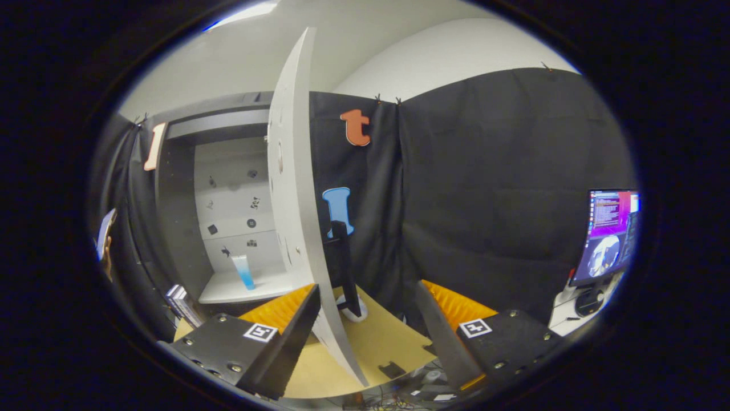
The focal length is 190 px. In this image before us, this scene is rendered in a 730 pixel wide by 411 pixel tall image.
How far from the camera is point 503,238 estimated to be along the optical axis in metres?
0.627

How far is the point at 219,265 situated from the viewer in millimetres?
557

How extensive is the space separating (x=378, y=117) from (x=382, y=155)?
0.290 meters

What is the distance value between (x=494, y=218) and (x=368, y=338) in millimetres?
745

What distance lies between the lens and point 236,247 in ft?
1.972

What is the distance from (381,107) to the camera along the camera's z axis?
1.015m

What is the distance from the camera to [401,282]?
1.152 meters

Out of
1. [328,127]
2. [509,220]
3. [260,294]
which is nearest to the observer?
[260,294]

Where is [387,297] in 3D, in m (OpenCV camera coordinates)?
(0.126, 0.654, 1.146)

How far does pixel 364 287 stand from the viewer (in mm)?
1068

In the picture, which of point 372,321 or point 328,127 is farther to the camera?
point 328,127

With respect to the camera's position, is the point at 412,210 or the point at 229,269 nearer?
the point at 229,269

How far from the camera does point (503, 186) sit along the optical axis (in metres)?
0.610

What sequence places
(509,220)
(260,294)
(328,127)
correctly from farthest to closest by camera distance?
(328,127) > (509,220) > (260,294)

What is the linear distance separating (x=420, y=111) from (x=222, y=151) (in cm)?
104.8

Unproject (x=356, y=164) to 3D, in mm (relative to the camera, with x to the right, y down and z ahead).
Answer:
(-70, -309, 999)

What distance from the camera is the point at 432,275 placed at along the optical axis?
3.109ft

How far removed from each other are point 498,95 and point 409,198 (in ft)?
2.688

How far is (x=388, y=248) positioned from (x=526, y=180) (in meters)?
0.854

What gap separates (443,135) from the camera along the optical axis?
2.638 ft

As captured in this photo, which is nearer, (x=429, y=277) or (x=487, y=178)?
(x=487, y=178)

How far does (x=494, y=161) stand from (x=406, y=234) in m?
0.666

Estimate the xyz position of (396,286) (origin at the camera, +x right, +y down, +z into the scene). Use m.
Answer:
(0.180, 0.558, 1.146)
